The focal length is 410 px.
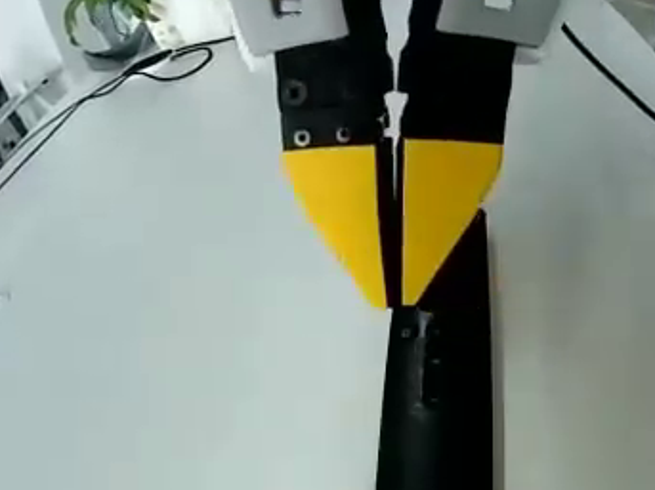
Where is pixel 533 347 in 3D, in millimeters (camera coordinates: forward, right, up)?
(138, 79, -39)

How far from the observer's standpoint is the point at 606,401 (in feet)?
0.375

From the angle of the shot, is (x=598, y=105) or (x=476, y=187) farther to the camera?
(x=598, y=105)

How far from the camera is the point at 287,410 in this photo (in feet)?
0.498

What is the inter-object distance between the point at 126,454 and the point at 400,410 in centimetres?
13.6

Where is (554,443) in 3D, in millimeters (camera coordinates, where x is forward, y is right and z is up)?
(112, 77, -69)

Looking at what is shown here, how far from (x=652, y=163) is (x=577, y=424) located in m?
0.177

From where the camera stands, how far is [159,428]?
163mm

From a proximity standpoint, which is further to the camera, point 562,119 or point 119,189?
point 119,189

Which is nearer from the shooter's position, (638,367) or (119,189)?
(638,367)

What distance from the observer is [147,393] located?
177 millimetres

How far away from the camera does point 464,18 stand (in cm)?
6.9

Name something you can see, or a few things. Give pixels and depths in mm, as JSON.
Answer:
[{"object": "white bench", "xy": [149, 391], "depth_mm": 178}, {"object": "remote", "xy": [432, 431], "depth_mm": 118}]

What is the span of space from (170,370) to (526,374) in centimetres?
16.1

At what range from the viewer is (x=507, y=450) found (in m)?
0.116

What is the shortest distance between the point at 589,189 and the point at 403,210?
154 mm

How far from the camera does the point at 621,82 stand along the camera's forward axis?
9.87 inches

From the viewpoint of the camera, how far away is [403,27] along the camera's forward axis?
39.6 cm
